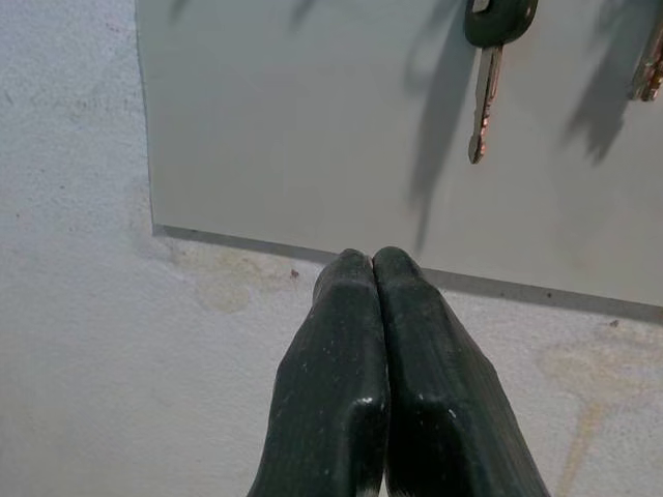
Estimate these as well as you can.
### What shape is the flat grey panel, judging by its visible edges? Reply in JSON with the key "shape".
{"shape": "rectangular"}

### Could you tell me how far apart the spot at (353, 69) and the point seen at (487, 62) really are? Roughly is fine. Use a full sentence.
The spot at (353, 69) and the point seen at (487, 62) are 58 mm apart.

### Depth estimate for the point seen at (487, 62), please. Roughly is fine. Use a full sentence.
The distance from the camera to the point seen at (487, 62) is 170 mm.

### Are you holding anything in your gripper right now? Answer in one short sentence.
No, my gripper's fingers are closed together with nothing visible between them.

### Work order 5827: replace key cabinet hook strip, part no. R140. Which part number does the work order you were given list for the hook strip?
Part no. R140

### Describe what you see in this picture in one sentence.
My closed dark gripper fingers point toward a grey panel on a stained, rough white wall, with a dark-headed key and part of another metal key hanging in front of the panel.

